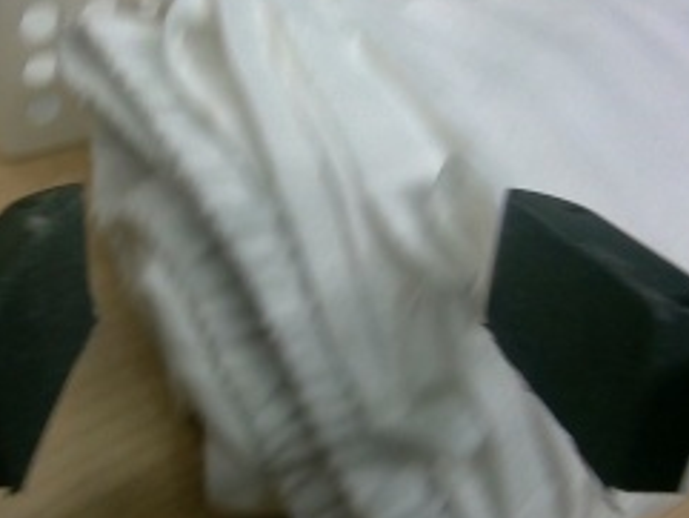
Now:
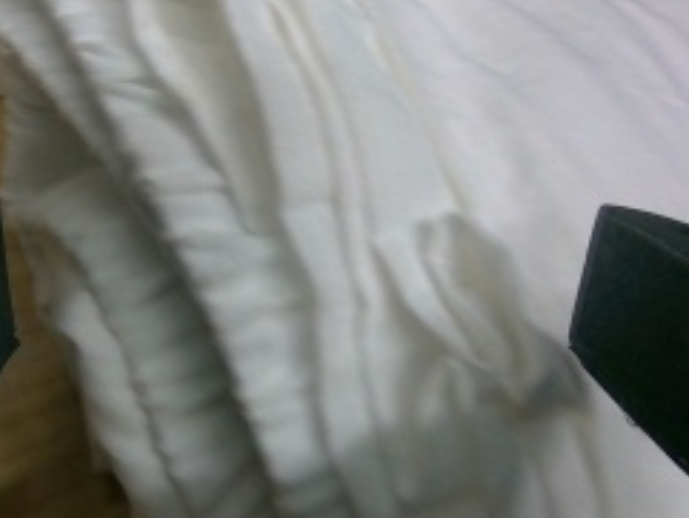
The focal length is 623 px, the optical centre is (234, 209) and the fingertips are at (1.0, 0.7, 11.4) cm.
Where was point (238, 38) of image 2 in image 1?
[237, 66]
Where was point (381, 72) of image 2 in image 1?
[361, 78]
